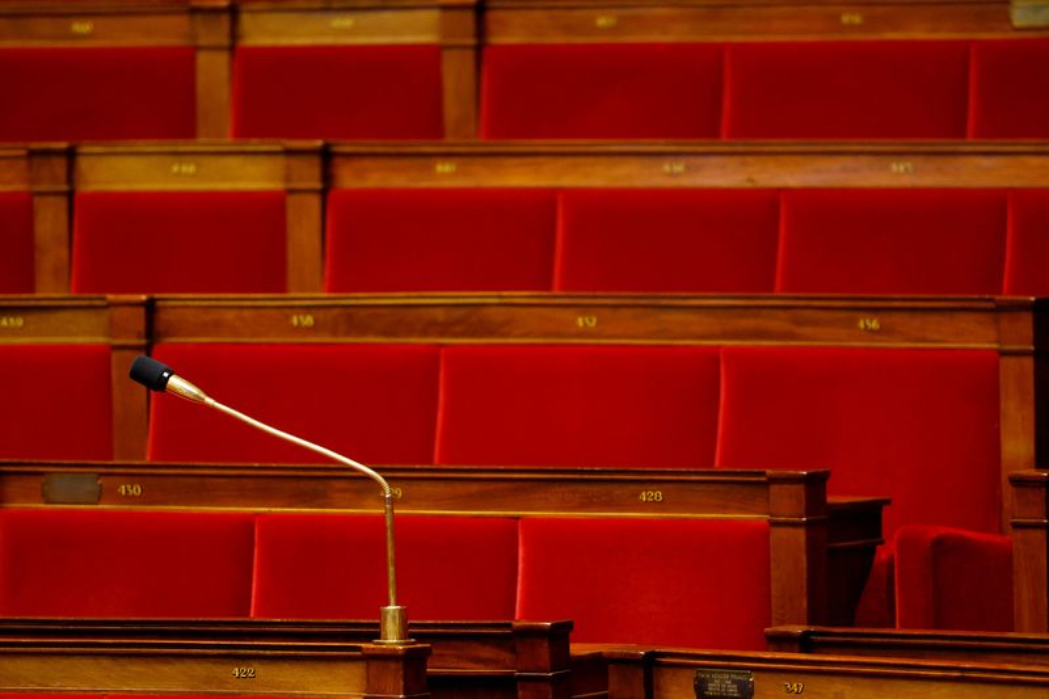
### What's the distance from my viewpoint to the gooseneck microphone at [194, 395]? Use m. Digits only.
4.34

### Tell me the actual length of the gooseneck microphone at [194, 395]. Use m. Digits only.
0.55

